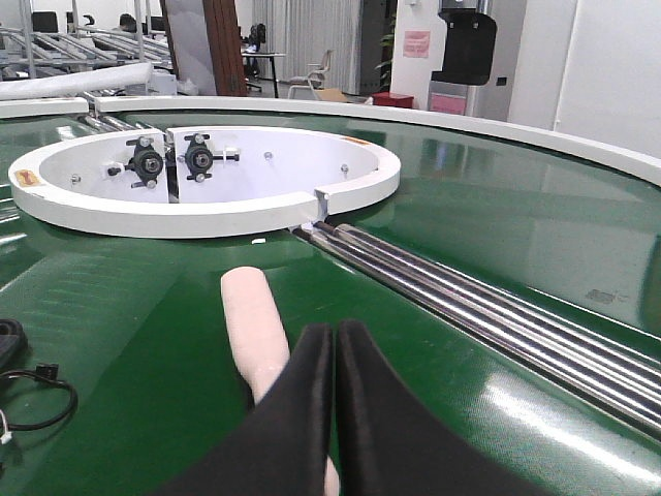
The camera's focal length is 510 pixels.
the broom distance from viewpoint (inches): 14
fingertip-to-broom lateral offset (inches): 2 left
